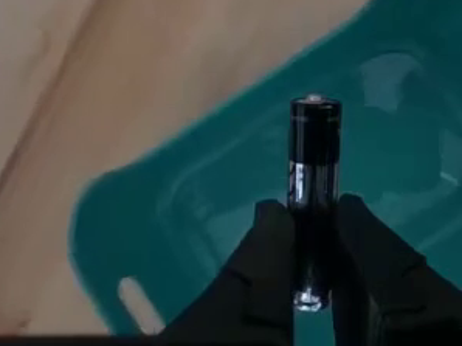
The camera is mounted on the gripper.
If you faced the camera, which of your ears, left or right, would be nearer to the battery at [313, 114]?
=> left
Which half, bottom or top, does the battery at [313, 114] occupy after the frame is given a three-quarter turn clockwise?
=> top
